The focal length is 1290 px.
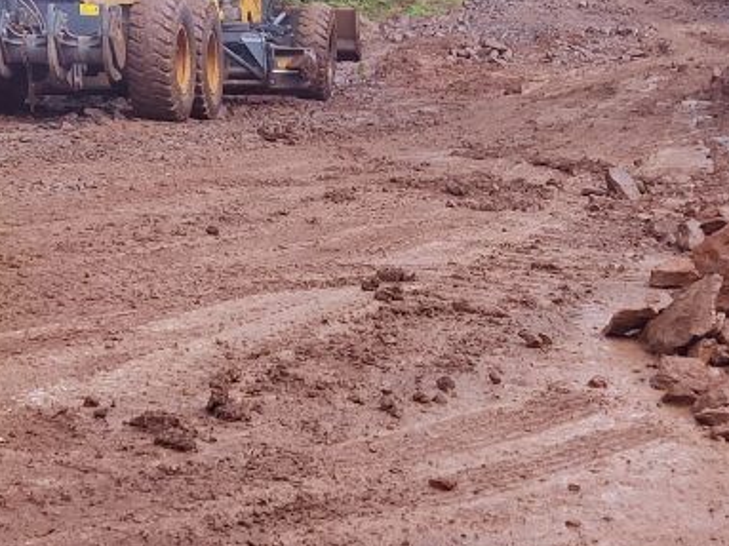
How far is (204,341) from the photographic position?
5.94 meters

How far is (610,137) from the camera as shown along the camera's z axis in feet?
40.7

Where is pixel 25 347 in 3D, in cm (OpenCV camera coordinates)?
(-150, 34, 577)

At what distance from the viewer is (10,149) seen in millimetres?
10248

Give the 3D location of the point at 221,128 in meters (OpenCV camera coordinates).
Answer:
(-1.34, -1.35, 12.38)

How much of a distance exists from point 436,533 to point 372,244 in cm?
379

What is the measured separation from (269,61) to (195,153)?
441 cm

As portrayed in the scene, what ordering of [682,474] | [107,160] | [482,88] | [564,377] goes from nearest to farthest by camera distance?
[682,474]
[564,377]
[107,160]
[482,88]

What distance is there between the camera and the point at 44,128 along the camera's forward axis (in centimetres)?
1149

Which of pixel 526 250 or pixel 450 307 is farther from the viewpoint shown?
pixel 526 250

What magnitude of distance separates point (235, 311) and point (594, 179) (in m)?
4.69

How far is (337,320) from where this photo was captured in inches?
249

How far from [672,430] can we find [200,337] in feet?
7.19

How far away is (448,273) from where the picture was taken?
7299 millimetres

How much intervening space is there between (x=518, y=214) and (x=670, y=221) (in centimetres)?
103

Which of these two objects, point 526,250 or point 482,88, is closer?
point 526,250

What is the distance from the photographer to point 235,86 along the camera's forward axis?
1517cm

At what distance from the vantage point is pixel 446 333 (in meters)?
6.20

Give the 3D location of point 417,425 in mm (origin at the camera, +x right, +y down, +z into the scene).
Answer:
(216, 616, 5153)

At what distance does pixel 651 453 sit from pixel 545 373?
87 cm

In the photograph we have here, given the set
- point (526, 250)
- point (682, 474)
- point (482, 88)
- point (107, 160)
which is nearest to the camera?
point (682, 474)

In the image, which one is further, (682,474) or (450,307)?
(450,307)

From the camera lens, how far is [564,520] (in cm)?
440
